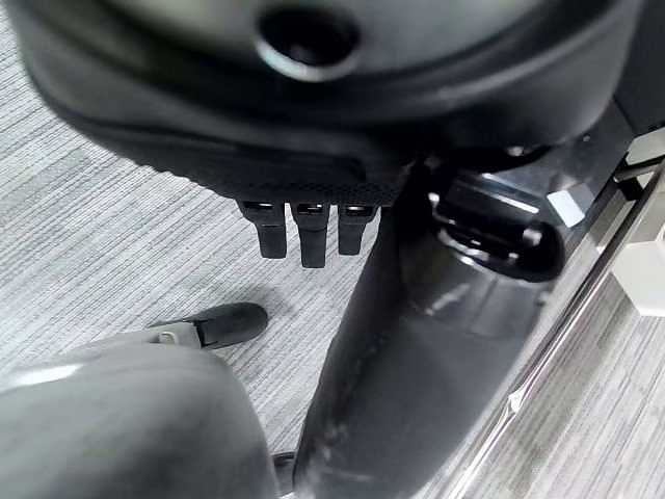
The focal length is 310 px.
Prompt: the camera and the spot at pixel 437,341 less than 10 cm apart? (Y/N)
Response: Y

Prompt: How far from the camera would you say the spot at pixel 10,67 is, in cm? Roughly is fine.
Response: About 50 cm

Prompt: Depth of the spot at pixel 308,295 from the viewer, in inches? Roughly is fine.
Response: About 25 in

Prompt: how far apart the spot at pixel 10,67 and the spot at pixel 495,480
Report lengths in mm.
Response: About 1219 mm

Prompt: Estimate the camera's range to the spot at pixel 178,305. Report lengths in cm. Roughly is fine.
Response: About 55 cm

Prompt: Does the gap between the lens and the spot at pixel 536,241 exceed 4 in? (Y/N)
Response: N

